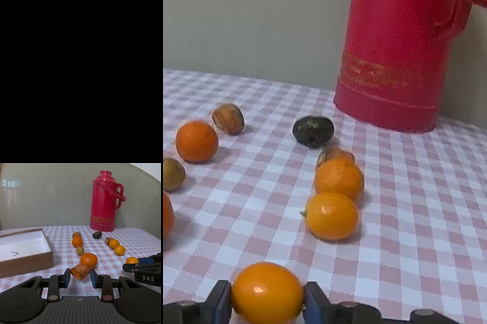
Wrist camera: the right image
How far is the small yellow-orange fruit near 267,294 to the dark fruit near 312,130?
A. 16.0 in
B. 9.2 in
B. 9.2 in
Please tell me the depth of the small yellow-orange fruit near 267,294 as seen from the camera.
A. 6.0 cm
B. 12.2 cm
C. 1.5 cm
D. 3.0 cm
B. 12.2 cm
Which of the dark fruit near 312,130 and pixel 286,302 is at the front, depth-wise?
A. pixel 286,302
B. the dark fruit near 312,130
A. pixel 286,302
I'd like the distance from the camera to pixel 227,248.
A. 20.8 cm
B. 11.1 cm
A. 20.8 cm
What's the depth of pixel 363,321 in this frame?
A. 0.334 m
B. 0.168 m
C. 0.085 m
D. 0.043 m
C. 0.085 m
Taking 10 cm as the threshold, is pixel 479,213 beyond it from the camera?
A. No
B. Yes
B. Yes
